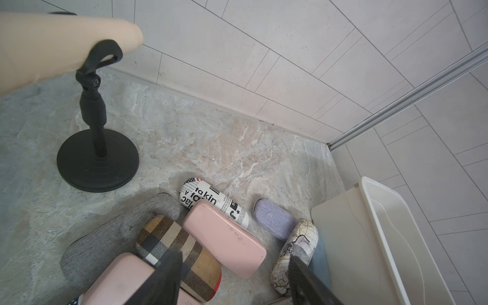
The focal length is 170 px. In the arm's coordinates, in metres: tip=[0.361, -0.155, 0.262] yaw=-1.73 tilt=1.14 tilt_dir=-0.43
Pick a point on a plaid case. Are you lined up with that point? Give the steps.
Plaid case: pixel (161, 235)
Going straight down, the gripper lands at: (158, 274)
Offset right in the image ≈ -0.017 m
Offset up in the image ≈ 0.043 m
Image right, in the arm's axes = (cos(yaw), sin(yaw)) = (cos(-1.73), sin(-1.73)) = (-0.159, -0.987)
Image up, in the arm's axes = (-sin(yaw), cos(yaw)) = (0.987, -0.159)
Move = offset right · image right + offset up · image up = -0.017 · (-0.159, -0.987) + 0.043 · (0.987, -0.159) = (0.045, 0.010) m
Target = tip + move = (0.361, -0.155) + (0.045, 0.010) = (0.406, -0.145) m
Length of the move = √(0.045² + 0.010²) = 0.046 m
Lined up (within 0.02 m)? 0.046 ≥ 0.02, so no
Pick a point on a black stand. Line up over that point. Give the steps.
Black stand: pixel (97, 159)
Going straight down, the gripper lands at: (158, 274)
Offset right in the image ≈ -0.138 m
Offset up in the image ≈ 0.150 m
Image right, in the arm's axes = (cos(yaw), sin(yaw)) = (cos(-1.73), sin(-1.73)) = (-0.159, -0.987)
Image up, in the arm's axes = (-sin(yaw), cos(yaw)) = (0.987, -0.159)
Move = offset right · image right + offset up · image up = -0.138 · (-0.159, -0.987) + 0.150 · (0.987, -0.159) = (0.170, 0.112) m
Target = tip + move = (0.361, -0.155) + (0.170, 0.112) = (0.531, -0.043) m
Length of the move = √(0.170² + 0.112²) = 0.204 m
Lined up before the move (within 0.02 m)? 0.204 ≥ 0.02, so no
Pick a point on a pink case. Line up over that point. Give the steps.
Pink case: pixel (236, 248)
Going straight down, the gripper lands at: (158, 274)
Offset right in the image ≈ 0.117 m
Offset up in the image ≈ 0.038 m
Image right, in the arm's axes = (cos(yaw), sin(yaw)) = (cos(-1.73), sin(-1.73)) = (-0.159, -0.987)
Image up, in the arm's axes = (-sin(yaw), cos(yaw)) = (0.987, -0.159)
Move = offset right · image right + offset up · image up = 0.117 · (-0.159, -0.987) + 0.038 · (0.987, -0.159) = (0.019, -0.122) m
Target = tip + move = (0.361, -0.155) + (0.019, -0.122) = (0.380, -0.277) m
Length of the move = √(0.019² + (-0.122)²) = 0.123 m
Lined up before the move (within 0.02 m)? 0.123 ≥ 0.02, so no
